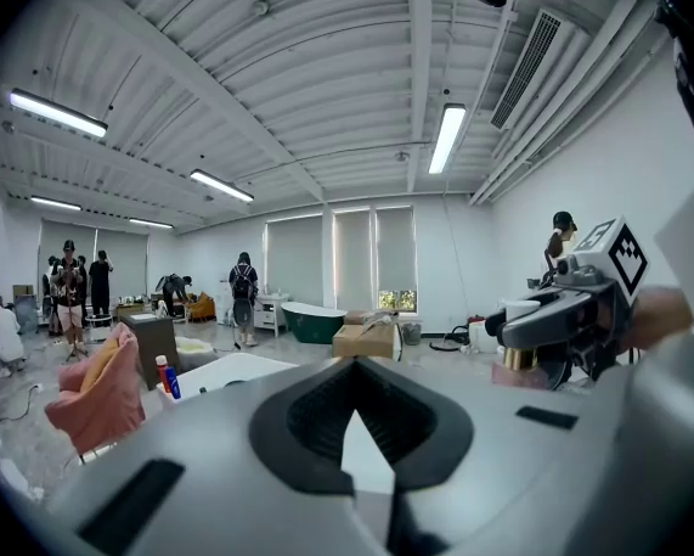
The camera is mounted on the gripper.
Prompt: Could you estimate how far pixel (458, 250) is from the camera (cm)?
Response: Pixel (458, 250) sits about 311.6 centimeters away.

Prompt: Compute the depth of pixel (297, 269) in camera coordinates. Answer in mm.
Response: Somewhere near 4024 millimeters.

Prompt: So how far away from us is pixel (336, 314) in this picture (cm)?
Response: That's 318.5 centimeters.

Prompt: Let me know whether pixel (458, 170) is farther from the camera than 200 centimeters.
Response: yep

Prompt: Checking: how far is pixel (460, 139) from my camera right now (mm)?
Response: Estimated at 1722 millimeters.

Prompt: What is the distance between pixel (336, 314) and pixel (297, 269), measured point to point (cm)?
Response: They're about 149.7 centimeters apart.

